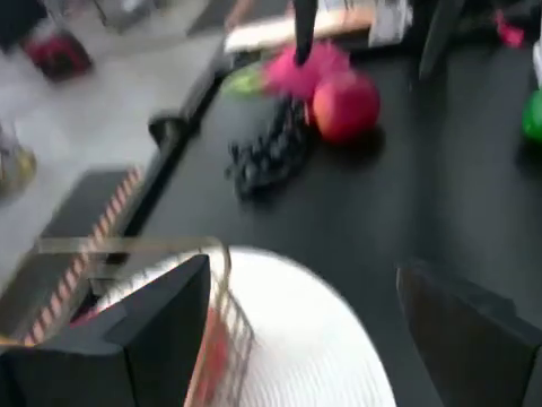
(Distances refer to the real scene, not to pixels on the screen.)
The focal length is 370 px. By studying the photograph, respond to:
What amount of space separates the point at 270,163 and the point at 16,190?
8.439 ft

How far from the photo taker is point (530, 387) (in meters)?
0.06

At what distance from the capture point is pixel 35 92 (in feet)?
11.20

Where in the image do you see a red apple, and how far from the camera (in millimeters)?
(346, 104), 424 millimeters

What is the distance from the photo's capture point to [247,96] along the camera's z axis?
61.0 centimetres

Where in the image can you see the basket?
(218, 296)

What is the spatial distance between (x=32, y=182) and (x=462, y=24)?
103.63 inches

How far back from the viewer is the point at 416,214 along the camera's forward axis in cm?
36.4

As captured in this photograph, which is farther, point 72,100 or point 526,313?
point 72,100

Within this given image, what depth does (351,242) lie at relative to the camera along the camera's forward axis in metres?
0.37

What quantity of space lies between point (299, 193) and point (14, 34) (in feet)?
15.49

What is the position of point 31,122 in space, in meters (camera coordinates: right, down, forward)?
(-1.988, -0.669, 3.015)

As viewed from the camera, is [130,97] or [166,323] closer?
[166,323]

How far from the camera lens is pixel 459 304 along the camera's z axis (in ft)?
0.25

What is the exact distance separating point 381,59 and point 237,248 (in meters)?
0.36

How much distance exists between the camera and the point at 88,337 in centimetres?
6.0

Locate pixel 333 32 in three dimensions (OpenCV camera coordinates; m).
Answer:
(0.108, -0.294, 0.628)

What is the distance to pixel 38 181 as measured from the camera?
2.37 meters

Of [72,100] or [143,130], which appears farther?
[72,100]
